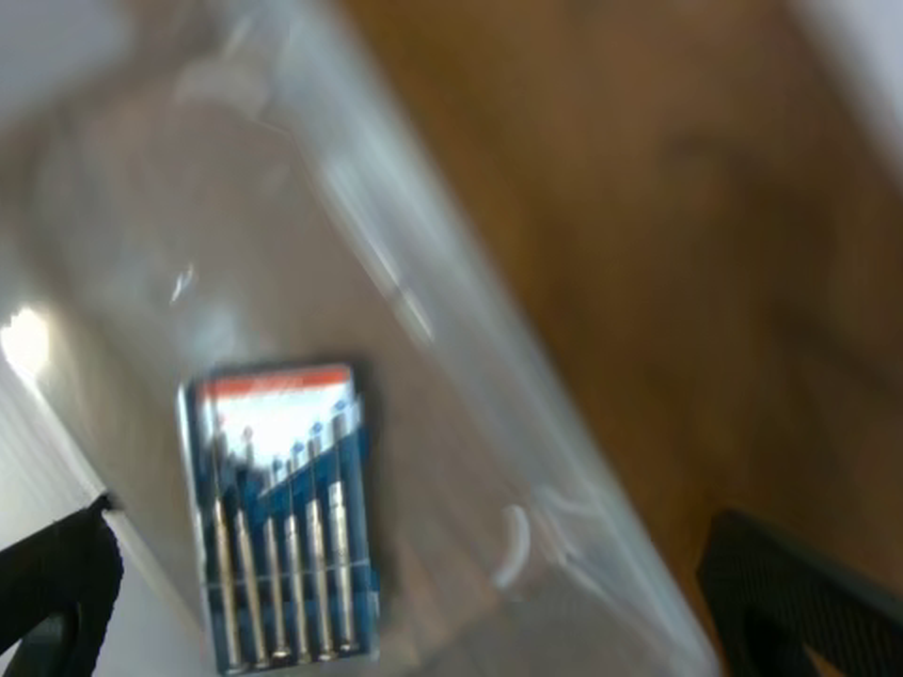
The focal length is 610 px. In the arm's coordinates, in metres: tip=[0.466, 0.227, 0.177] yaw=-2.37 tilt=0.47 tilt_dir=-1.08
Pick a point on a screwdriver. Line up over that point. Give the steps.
Screwdriver: at (316, 444)
Spot straight below the gripper: (349, 421)
Gap right in the picture: about -0.015 m
Gap up in the picture: about -0.009 m
Picture right, in the arm's axes = (cos(yaw), sin(yaw)) = (cos(-2.37), sin(-2.37)) = (-0.717, -0.697)
Picture up, in the arm's axes = (-sin(yaw), cos(yaw)) = (0.697, -0.717)
Move = gap right * picture right + gap up * picture up = -0.015 * (-0.717, -0.697) + (-0.009) * (0.697, -0.717) = (0.004, 0.017) m
New position = tip + move = (0.466, 0.227) + (0.004, 0.017) = (0.470, 0.244) m
Distance to move = sqrt(0.004^2 + 0.017^2) = 0.017 m
Already lined up (within 0.02 m)? 0.017 < 0.02, so yes
